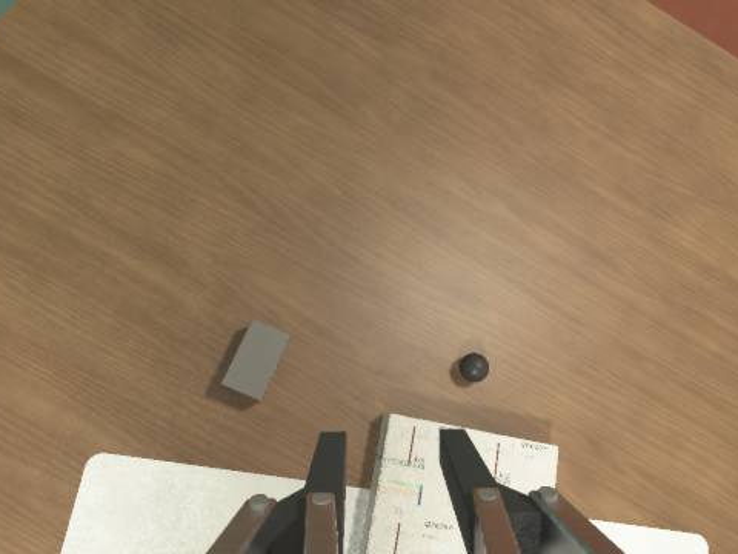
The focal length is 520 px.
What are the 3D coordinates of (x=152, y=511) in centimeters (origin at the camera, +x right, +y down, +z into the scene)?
(-16.6, 18.0, 40.5)

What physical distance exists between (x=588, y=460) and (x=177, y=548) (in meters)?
0.354

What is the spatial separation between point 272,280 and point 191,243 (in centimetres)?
7.7

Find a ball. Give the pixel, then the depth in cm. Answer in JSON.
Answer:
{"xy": [474, 367], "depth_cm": 45.0}

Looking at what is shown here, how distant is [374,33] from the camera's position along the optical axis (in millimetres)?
544

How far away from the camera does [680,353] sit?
1.691 ft

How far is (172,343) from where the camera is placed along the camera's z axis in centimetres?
43.7

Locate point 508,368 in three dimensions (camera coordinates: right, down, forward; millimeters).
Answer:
(128, 84, 481)

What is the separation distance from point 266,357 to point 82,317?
156 millimetres

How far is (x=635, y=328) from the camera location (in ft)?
1.684

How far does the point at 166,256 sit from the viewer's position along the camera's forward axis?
1.486ft

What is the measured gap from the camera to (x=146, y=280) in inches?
17.53

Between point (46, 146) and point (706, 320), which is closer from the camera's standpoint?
point (46, 146)

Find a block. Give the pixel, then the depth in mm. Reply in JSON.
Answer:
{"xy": [255, 359], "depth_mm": 415}

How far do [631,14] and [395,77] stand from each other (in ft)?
1.011

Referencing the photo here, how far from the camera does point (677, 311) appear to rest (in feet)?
1.726

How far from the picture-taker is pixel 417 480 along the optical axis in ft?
1.363
